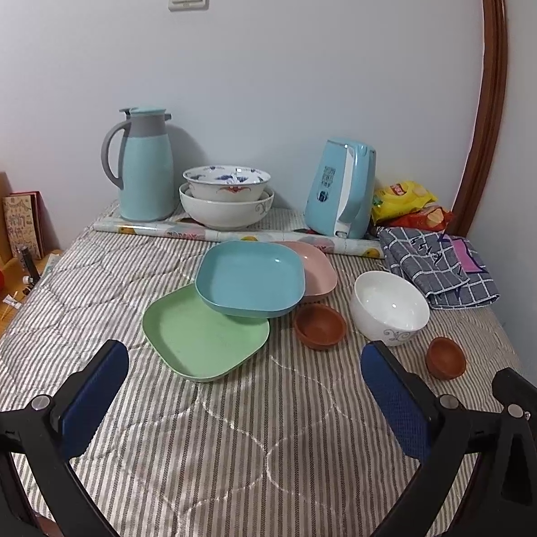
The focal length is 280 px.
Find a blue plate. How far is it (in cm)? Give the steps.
Position in the image: (243, 278)
Edges: (197, 274), (304, 284)
Apparent span = √((304 - 197)² + (284 - 274)²) = 107 px
Physical span ≈ 14.4 cm
Distance from the camera = focal length · physical span / apparent span = 280 · 14.4 / 107 = 37.7 cm
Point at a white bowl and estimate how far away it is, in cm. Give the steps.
Position in the image: (216, 215)
Edges: (182, 205), (268, 210)
Apparent span = √((268 - 182)² + (210 - 205)²) = 86 px
Physical span ≈ 16.6 cm
Distance from the camera = focal length · physical span / apparent span = 280 · 16.6 / 86 = 54.0 cm
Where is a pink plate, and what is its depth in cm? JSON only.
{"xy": [321, 278], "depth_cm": 45.9}
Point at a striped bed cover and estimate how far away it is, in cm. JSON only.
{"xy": [286, 446], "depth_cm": 23.9}
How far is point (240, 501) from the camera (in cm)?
18.7
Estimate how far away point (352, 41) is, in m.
0.452
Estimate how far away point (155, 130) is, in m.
0.492
